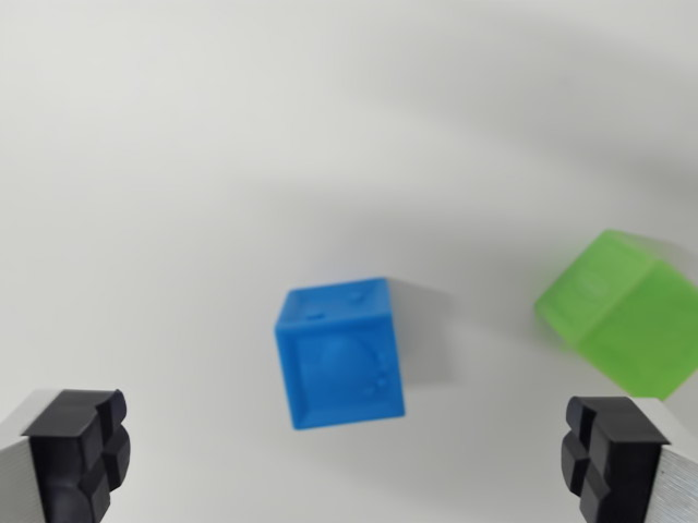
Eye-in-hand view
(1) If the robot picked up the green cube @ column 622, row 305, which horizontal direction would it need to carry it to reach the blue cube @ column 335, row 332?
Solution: Left.
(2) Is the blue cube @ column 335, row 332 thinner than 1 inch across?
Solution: No.
